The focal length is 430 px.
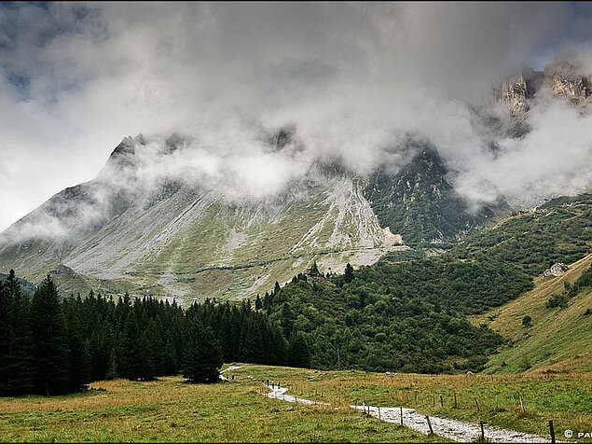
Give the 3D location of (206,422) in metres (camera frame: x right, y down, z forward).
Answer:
(-7.22, 16.12, 34.33)

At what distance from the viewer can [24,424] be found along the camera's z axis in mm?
33846

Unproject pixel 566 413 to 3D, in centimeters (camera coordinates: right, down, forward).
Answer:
(1989, 1410, 3161)

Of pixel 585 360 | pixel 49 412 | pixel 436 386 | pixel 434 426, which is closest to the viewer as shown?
pixel 434 426

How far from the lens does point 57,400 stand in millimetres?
54599

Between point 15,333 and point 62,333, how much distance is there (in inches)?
261

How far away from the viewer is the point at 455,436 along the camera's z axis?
27.9m

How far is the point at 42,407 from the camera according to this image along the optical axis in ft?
153

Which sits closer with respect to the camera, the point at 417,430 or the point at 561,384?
the point at 417,430

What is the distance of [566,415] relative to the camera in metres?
31.0

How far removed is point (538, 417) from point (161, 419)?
29.6 m

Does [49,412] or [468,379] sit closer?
[49,412]

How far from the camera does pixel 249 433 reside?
28.6m

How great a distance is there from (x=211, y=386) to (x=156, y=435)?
49.1 m

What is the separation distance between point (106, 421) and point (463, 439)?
92.5ft

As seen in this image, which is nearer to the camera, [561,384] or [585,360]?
[561,384]

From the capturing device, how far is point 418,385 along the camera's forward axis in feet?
206

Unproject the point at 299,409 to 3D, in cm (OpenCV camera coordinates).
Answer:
(35, 1795, 4097)

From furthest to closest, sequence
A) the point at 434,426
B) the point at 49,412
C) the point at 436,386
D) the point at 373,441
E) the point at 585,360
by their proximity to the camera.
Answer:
the point at 585,360
the point at 436,386
the point at 49,412
the point at 434,426
the point at 373,441

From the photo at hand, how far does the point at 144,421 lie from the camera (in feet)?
117

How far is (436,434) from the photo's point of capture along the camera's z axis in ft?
93.5

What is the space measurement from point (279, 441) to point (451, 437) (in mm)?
11207

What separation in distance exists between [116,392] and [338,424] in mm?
49427
